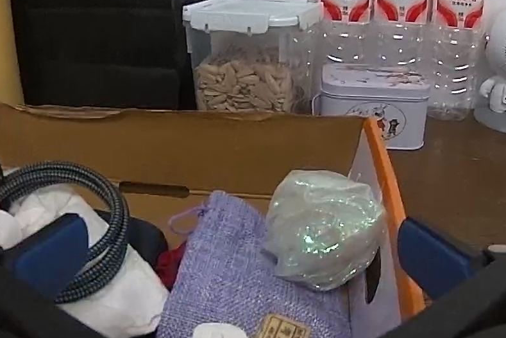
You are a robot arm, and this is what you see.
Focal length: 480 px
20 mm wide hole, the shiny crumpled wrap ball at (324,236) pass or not No
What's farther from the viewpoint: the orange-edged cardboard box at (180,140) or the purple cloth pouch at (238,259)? The orange-edged cardboard box
